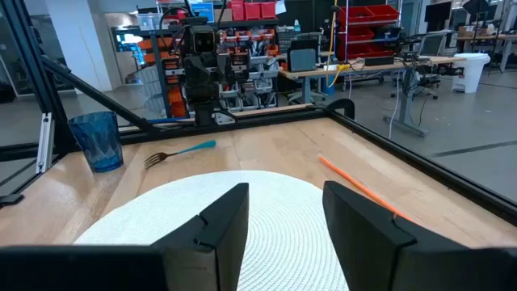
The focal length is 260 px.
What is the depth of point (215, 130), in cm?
73.0
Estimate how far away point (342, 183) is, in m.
0.441
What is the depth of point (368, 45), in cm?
435.1
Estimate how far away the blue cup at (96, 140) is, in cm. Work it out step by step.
Real size ≈ 12.9 cm
Endpoints: (91, 113), (102, 172)
Size in the image = √((102 - 91)² + (172 - 113)²) = 60 px
Distance from the camera = focal length × real size / size in the image = 260 × 12.9 / 60 = 55.9 cm
